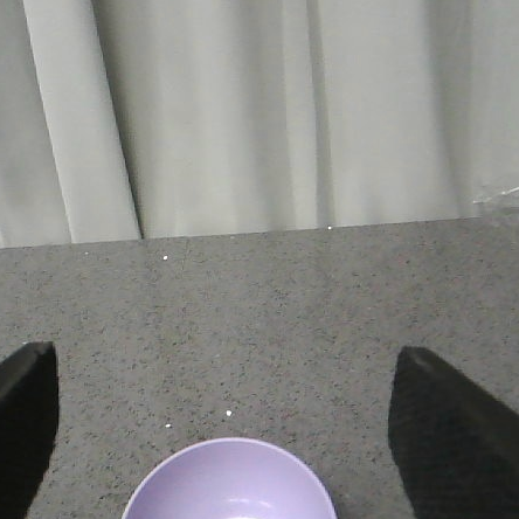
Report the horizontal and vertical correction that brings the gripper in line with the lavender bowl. Pointing the fingers straight at the lavender bowl calls for a shift of 0 mm left and 236 mm down.
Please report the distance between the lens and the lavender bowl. The lavender bowl sits 410 mm from the camera.
